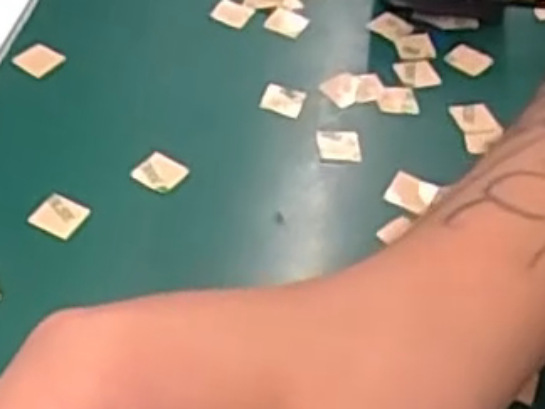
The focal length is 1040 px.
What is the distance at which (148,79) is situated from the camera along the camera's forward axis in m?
0.40

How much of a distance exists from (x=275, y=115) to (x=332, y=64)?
0.04 metres

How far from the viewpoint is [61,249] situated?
1.098ft

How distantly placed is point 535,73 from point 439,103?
6.8cm

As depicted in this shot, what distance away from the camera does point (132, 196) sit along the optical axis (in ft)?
1.16

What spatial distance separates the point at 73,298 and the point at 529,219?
0.15m

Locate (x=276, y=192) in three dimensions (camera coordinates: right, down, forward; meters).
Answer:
(0.001, -0.004, 0.364)

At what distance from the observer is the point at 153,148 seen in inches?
14.42

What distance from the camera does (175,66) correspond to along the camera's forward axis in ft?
1.33

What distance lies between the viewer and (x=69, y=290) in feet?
1.07

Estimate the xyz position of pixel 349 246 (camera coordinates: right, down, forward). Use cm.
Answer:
(2.5, 1.4, 35.0)

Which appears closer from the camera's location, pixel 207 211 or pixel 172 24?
pixel 207 211

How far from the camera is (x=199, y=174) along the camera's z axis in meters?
0.37

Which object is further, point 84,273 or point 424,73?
point 424,73

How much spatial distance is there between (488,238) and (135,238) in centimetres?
14.1

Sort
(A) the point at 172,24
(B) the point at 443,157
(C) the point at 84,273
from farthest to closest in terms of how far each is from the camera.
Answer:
(A) the point at 172,24 → (B) the point at 443,157 → (C) the point at 84,273

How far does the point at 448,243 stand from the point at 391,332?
3.7 centimetres

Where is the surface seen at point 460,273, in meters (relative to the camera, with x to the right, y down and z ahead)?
(0.041, 0.015, 0.232)

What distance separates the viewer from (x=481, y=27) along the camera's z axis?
44.7 centimetres

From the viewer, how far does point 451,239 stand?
0.787 feet

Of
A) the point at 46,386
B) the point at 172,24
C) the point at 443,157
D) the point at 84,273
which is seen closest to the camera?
the point at 46,386

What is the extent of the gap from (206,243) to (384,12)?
0.490 feet
